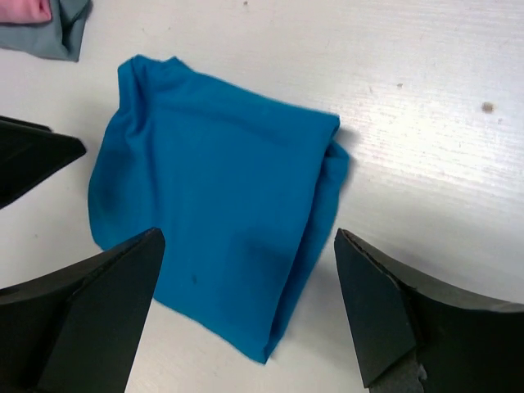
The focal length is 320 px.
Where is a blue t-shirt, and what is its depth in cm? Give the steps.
Location: (213, 196)
Edge pixels: (168, 306), (245, 90)
Apparent size = √((245 - 168)² + (306 - 90)²) = 229 px
Real size ≈ 20.3 cm
Distance from the camera = focal length × real size / apparent size = 320 × 20.3 / 229 = 28.4 cm
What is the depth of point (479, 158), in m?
0.20
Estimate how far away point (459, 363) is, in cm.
6.0
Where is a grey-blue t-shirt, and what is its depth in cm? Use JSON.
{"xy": [68, 33], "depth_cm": 37.9}
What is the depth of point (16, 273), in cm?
47.4
